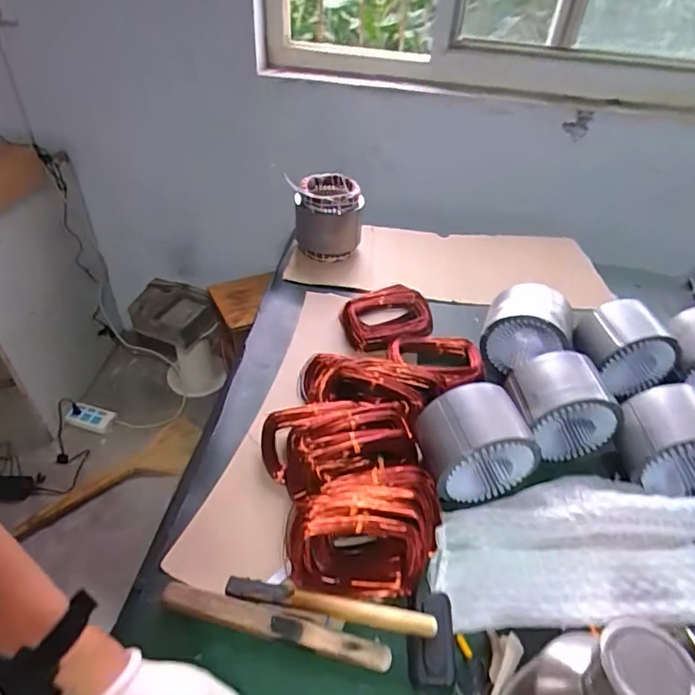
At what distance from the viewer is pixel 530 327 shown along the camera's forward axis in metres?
0.911

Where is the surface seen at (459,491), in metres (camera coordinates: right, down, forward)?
(0.162, 0.210, 0.741)

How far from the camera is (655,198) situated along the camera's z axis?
1.665 m

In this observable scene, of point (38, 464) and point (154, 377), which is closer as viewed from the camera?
point (38, 464)

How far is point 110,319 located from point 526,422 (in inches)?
65.01

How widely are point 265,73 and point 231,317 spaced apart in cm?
66.9

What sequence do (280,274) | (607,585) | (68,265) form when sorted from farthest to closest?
(68,265) → (280,274) → (607,585)

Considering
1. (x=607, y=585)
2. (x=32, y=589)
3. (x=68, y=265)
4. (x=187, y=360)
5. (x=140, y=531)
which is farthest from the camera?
(x=187, y=360)

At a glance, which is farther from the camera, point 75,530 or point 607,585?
point 75,530

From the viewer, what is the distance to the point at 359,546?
70.5 cm

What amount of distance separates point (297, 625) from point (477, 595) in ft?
0.770

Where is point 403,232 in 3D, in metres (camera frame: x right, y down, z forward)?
(0.145, -0.299, 1.340)

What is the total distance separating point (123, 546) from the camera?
1545 millimetres

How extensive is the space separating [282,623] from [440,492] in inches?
10.83

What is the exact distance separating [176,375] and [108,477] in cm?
45.6

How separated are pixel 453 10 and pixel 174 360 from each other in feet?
4.962

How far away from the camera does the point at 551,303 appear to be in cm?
95.9

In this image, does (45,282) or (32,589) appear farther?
(45,282)

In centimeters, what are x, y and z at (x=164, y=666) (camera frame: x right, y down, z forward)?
(-16.9, 29.5, 47.1)

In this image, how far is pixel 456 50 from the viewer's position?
141.5 cm

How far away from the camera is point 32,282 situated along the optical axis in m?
1.641

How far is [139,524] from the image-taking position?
5.107ft

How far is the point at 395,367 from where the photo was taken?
0.906m
